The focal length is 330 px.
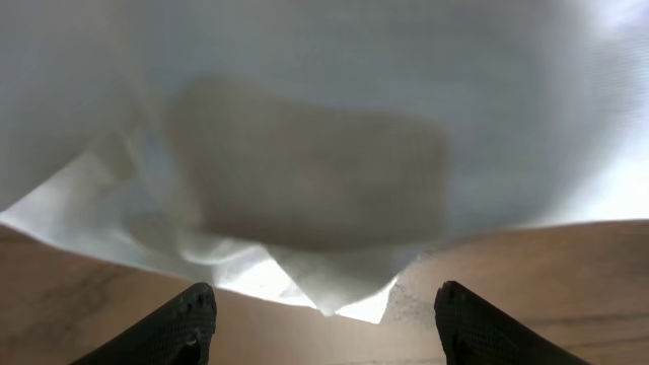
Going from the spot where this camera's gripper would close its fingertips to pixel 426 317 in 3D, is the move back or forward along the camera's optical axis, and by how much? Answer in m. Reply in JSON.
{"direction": "forward", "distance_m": 0.027}

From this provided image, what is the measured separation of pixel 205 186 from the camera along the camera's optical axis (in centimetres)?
9.2

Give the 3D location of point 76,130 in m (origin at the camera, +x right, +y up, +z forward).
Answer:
(-0.064, 0.013, 0.083)

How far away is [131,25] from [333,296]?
0.308 feet

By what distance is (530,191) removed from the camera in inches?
4.03

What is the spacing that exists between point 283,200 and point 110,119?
0.049 m

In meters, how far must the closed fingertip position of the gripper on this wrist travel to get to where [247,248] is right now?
0.027

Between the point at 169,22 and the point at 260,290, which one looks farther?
the point at 260,290

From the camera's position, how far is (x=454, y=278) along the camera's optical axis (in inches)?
4.53

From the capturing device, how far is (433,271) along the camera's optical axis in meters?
0.113

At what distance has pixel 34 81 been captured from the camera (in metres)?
0.077

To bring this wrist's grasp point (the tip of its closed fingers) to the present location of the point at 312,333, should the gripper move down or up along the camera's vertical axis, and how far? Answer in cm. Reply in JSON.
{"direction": "down", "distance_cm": 2.1}

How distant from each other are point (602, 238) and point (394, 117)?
8.9 cm

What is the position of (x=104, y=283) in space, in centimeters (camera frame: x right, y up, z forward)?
(-7.0, -3.2, 10.3)

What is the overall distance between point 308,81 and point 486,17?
46 millimetres

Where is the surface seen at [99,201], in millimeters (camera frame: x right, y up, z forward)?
(-64, -5, 91)

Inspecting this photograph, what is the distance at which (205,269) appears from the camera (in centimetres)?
10.2

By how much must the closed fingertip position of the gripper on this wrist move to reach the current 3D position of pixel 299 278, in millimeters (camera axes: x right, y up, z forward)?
(-8, 3, 12)

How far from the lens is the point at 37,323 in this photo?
0.353 ft

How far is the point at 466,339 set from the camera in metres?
0.078

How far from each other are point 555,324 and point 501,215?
0.209 ft

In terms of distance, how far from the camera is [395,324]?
0.402ft

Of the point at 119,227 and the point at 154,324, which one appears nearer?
the point at 154,324

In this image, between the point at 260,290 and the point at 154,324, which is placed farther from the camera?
the point at 260,290

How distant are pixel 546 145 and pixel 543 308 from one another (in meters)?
0.069
